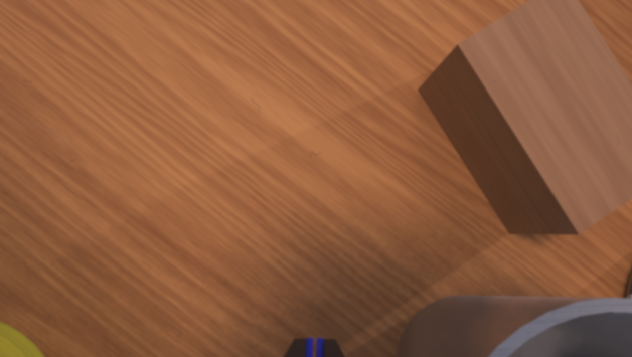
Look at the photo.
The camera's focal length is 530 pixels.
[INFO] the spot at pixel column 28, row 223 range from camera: 205 mm
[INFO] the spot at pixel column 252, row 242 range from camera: 208 mm
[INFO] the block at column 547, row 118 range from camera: 164 mm
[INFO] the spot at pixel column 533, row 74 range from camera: 165 mm
